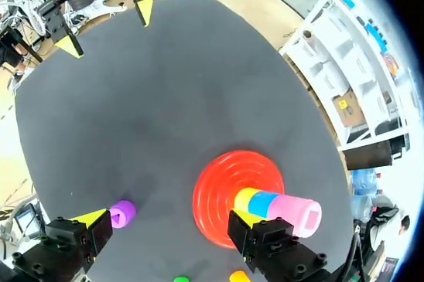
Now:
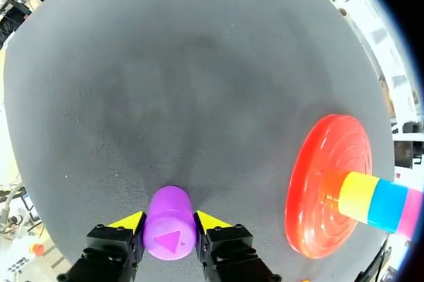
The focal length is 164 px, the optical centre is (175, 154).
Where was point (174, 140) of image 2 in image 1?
[127, 176]
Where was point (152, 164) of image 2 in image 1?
[118, 188]
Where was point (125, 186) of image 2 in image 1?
[105, 199]
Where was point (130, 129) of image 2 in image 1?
[107, 171]
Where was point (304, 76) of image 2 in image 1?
[206, 132]
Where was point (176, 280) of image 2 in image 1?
[135, 256]
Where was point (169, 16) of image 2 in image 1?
[126, 103]
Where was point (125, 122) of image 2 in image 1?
[105, 167]
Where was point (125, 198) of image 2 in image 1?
[105, 205]
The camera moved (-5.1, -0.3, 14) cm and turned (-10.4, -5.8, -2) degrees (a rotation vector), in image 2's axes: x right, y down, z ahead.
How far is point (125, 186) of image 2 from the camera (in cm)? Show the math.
Match in image 1: (105, 199)
Lens distortion: too large to triangulate
Depth ≈ 13.3 cm
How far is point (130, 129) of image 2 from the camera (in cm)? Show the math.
Match in image 1: (107, 171)
Lens distortion: too large to triangulate
Depth ≈ 13.0 cm
